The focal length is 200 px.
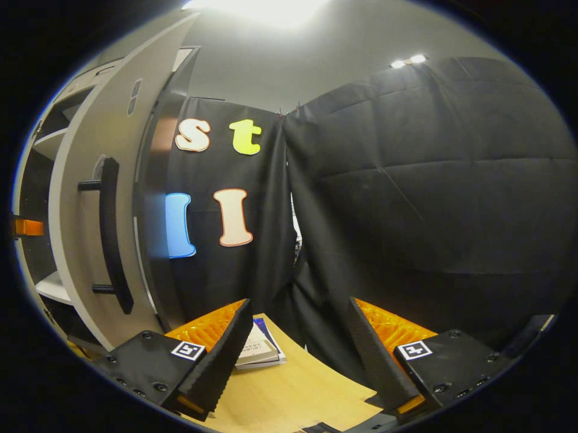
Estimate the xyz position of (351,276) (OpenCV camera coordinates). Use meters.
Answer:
(0.260, 0.282, 0.735)

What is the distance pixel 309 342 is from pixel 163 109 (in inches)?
53.08

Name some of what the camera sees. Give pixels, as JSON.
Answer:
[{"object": "table", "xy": [293, 391]}]

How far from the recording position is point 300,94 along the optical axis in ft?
3.831

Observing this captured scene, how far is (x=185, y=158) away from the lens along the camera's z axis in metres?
0.812

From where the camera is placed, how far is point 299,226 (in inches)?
40.37

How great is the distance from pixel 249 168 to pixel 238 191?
173mm

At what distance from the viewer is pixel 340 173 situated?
778mm

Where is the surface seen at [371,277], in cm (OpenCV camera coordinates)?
(31.9, 27.0, 66.6)

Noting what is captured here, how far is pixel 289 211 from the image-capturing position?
107.5 cm

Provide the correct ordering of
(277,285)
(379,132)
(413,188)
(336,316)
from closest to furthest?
(413,188) < (379,132) < (336,316) < (277,285)

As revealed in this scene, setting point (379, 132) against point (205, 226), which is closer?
point (379, 132)

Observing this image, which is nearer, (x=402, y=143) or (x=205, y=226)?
(x=402, y=143)

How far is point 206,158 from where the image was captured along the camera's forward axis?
35.04 inches

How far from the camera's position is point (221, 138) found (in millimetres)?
949

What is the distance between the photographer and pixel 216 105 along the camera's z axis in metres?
0.928

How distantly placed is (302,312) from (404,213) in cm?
80.0

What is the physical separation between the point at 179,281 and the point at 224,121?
99.8 cm
